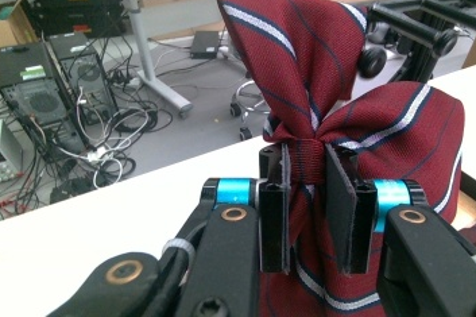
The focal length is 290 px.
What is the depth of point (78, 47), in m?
1.267
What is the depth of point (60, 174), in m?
1.139
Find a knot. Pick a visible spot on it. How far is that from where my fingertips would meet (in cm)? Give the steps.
Where the fingertips would meet: pixel (302, 174), depth: about 11.4 cm
Knot: pixel (306, 150), depth: about 9.0 cm
Forward = object depth - fingertip depth = 9.0 - 11.4 = -2.4 cm
Right of the fingertips: about -0.1 cm
Down from the fingertips: about -0.9 cm
Straight-line distance = sqrt(forward^2 + right^2 + down^2) = sqrt((-2.4)^2 + (-0.1)^2 + (-0.9)^2) = 2.6 cm
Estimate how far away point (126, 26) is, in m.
2.257
